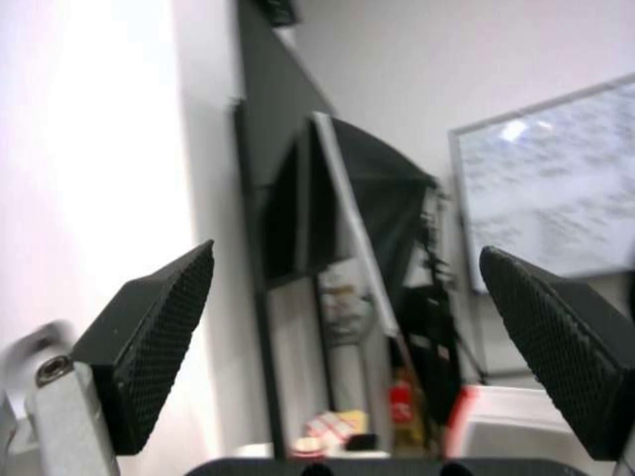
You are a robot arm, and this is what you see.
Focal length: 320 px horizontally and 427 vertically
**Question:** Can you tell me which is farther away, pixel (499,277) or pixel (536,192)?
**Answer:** pixel (536,192)

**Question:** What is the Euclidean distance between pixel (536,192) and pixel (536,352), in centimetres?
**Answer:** 244.6

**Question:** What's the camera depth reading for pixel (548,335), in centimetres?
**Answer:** 8.5

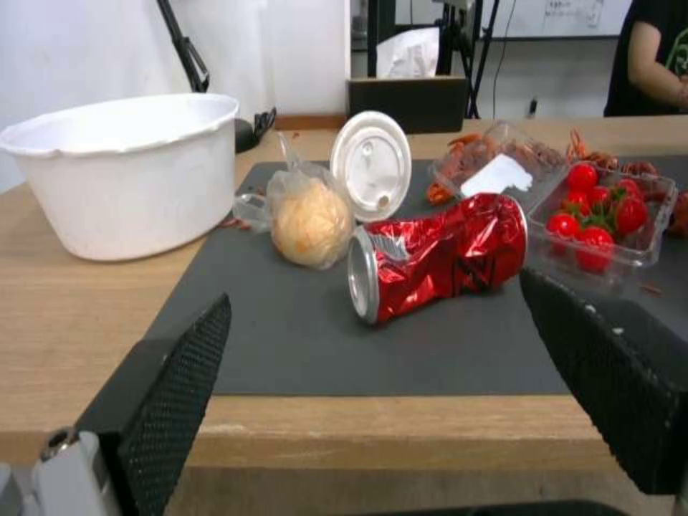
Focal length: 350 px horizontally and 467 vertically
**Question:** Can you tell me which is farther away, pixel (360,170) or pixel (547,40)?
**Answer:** pixel (547,40)

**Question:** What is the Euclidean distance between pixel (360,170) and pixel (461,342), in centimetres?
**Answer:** 17.6

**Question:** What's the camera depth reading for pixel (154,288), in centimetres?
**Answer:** 31.9

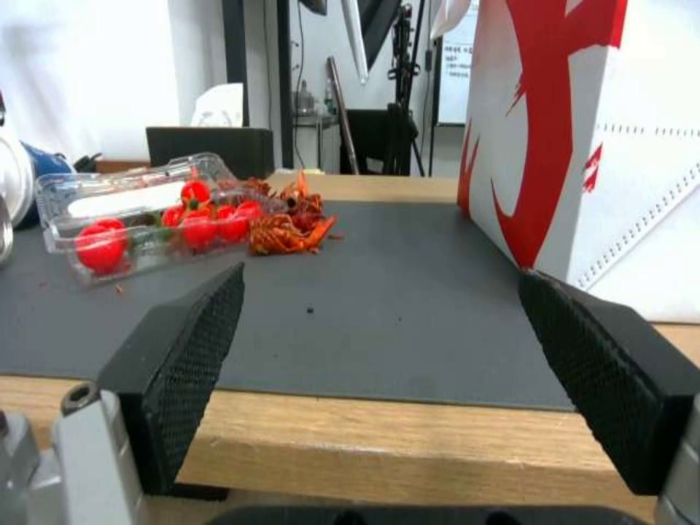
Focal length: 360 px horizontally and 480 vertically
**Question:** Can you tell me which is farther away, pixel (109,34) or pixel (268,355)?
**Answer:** pixel (109,34)

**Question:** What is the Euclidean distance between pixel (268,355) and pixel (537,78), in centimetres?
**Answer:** 24.6

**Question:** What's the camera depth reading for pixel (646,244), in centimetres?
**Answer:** 22.7

